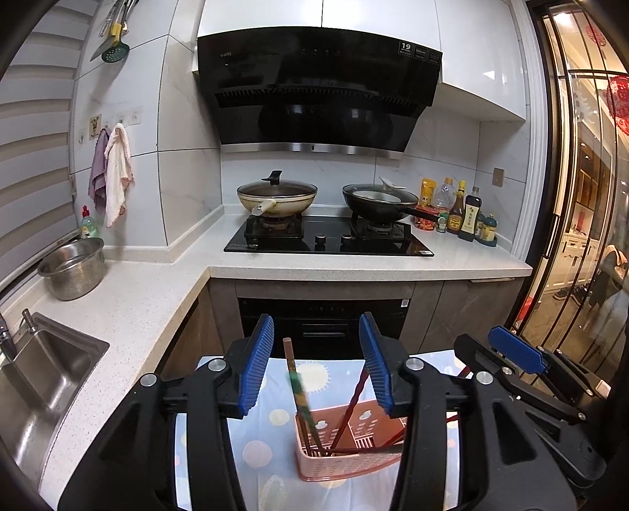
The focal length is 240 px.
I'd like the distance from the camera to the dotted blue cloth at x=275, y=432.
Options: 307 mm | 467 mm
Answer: 307 mm
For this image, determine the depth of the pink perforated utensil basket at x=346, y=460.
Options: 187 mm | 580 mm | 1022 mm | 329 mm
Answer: 187 mm
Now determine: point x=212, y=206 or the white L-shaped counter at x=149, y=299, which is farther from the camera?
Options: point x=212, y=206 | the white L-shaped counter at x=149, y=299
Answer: point x=212, y=206
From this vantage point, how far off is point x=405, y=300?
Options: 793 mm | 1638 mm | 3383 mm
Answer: 793 mm
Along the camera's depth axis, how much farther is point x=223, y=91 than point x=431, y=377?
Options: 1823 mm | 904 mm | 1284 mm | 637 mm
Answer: 637 mm
